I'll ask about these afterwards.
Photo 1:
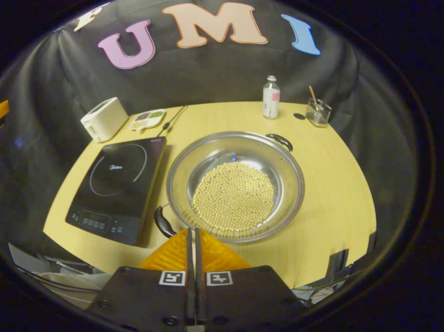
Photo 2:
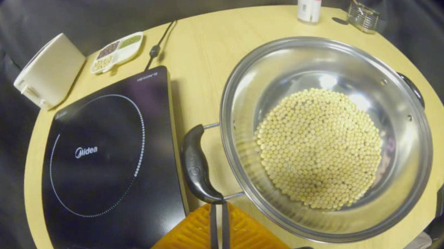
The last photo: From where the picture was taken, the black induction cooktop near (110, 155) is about 17.8 centimeters away.
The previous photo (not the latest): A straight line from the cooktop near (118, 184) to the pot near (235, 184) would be 28.4 centimeters long.
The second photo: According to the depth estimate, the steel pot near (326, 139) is 20.7 centimeters from the camera.
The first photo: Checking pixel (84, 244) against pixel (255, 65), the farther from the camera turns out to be pixel (255, 65).
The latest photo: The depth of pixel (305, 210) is 15.9 centimeters.
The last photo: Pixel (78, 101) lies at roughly 23.5 centimeters from the camera.
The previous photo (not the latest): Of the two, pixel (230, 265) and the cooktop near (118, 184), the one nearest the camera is pixel (230, 265).
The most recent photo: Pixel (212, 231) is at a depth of 9.1 centimeters.
